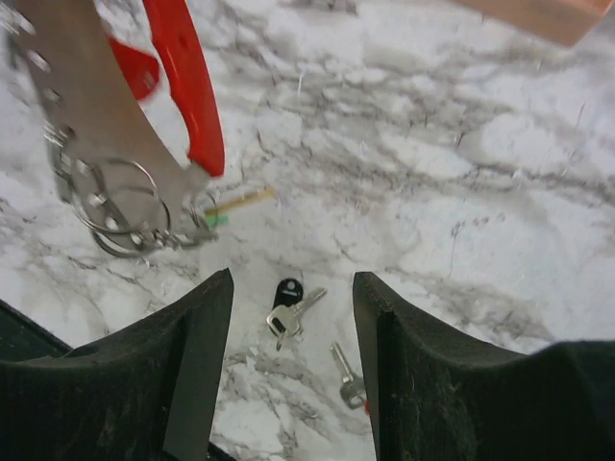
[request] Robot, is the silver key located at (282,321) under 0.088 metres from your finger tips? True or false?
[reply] false
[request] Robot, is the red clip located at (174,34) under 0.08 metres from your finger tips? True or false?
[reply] false
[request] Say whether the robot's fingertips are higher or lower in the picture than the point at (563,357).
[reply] higher
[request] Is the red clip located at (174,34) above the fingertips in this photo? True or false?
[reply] true
